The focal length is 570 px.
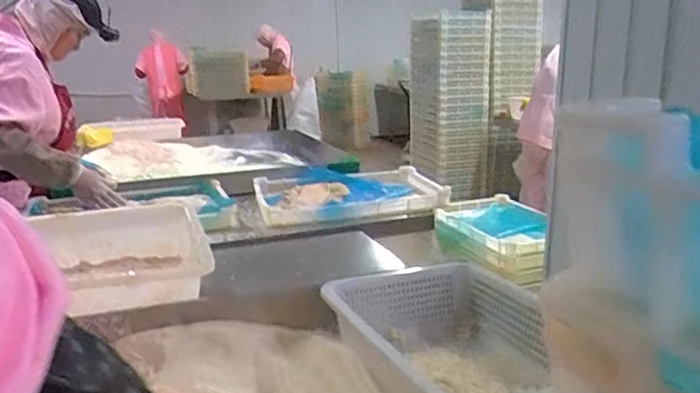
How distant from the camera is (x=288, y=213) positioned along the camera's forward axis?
5.678ft

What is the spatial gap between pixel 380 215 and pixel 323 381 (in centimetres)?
104.4

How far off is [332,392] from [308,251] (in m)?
0.646

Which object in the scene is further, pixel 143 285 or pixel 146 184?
pixel 146 184

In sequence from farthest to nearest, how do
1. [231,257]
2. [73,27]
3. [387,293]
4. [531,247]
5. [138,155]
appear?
1. [138,155]
2. [531,247]
3. [73,27]
4. [231,257]
5. [387,293]

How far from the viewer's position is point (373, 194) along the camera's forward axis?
195.3 centimetres

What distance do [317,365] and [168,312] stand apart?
0.259 m

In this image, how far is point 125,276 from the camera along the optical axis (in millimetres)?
814

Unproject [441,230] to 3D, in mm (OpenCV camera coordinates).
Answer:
(378, 143, 2380)

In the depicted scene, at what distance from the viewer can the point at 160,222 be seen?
115.9cm

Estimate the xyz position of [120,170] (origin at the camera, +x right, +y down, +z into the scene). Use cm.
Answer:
(-90.5, -10.3, 226.4)

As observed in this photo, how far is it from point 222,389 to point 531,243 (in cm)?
164.0

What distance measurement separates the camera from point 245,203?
75.01 inches

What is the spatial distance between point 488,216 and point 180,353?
75.36 inches

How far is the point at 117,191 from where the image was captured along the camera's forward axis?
70.95 inches

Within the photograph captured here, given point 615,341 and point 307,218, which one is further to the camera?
point 307,218

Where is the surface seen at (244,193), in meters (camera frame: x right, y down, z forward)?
(-0.358, -0.011, 1.950)

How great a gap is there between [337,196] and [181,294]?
1.107 m

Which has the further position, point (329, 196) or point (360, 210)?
point (329, 196)

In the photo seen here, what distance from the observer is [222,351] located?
30.74 inches

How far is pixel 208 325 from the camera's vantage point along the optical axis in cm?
83.8

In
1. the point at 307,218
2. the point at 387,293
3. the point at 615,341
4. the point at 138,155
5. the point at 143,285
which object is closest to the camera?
the point at 615,341

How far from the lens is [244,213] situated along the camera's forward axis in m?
1.867
